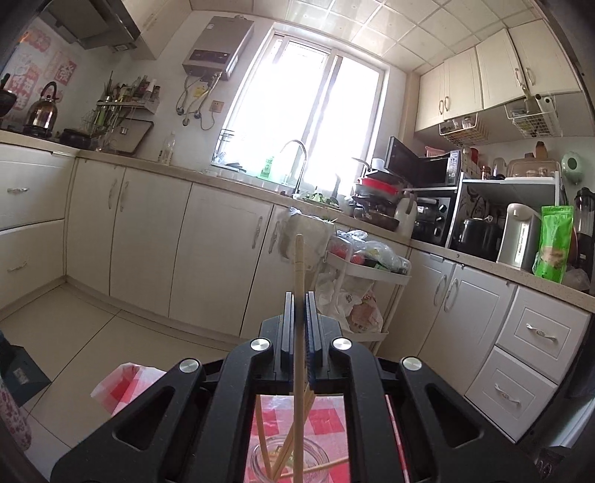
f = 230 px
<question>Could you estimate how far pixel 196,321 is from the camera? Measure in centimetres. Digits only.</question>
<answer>100.2</answer>
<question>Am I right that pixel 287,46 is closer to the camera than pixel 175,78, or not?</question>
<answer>no</answer>
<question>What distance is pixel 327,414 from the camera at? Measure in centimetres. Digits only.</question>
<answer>30.8</answer>
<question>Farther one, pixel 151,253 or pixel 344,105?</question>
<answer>pixel 344,105</answer>
